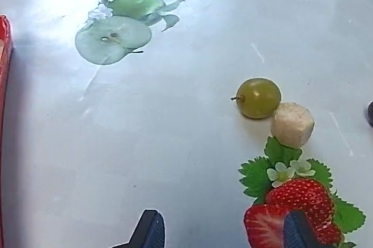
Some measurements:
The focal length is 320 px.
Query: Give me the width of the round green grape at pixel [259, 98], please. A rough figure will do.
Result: 3 cm
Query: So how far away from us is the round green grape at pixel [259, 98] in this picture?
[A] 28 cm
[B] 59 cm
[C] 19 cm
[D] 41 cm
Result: [C] 19 cm
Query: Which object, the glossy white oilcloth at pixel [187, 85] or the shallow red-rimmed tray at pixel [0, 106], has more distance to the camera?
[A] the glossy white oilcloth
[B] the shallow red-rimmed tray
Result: [A] the glossy white oilcloth
